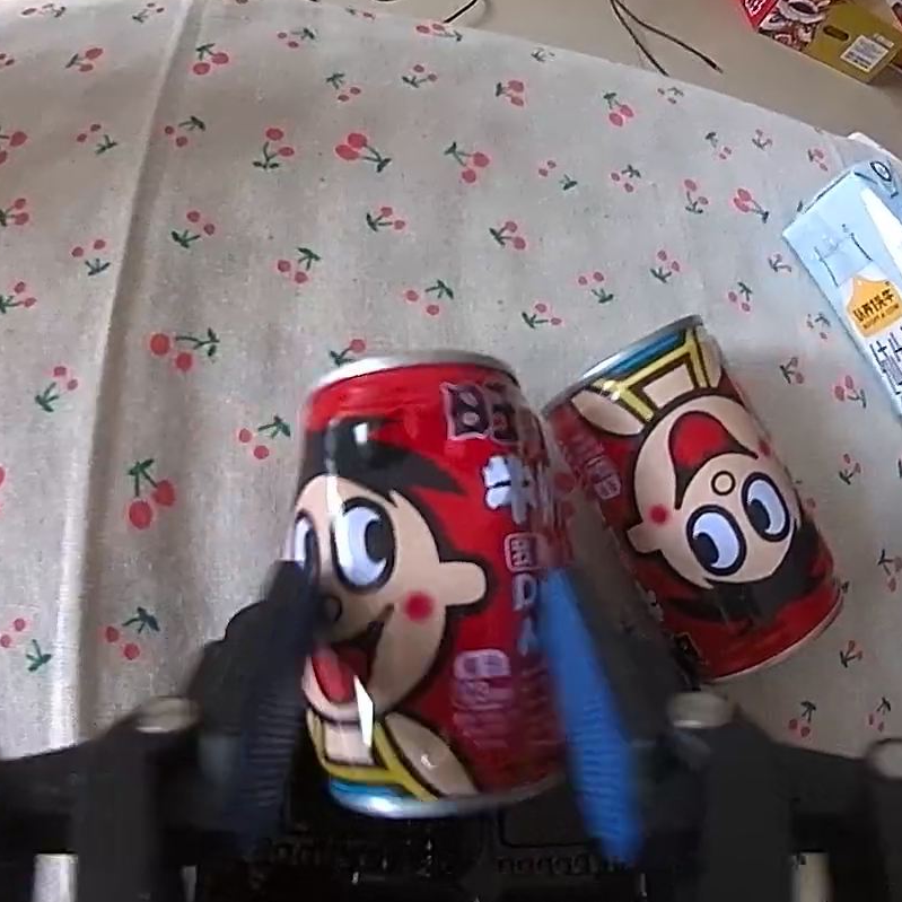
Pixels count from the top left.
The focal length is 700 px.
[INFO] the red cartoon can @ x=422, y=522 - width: 4 centimetres
